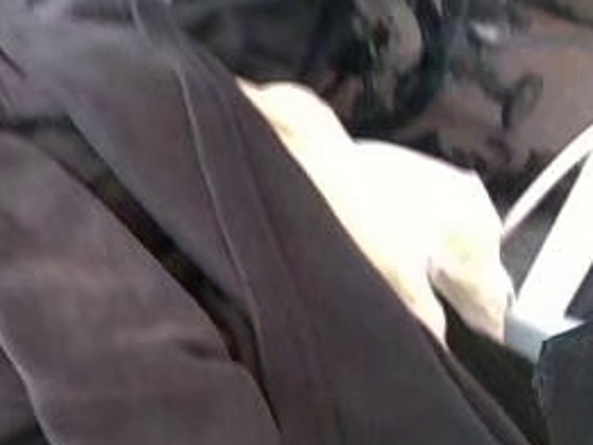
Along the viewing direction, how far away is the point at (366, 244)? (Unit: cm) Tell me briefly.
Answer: 26.6 cm, roughly.
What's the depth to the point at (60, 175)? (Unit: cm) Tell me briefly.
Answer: The depth is 21.8 cm.
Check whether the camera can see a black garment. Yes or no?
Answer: Yes.
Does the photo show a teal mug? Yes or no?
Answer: No.
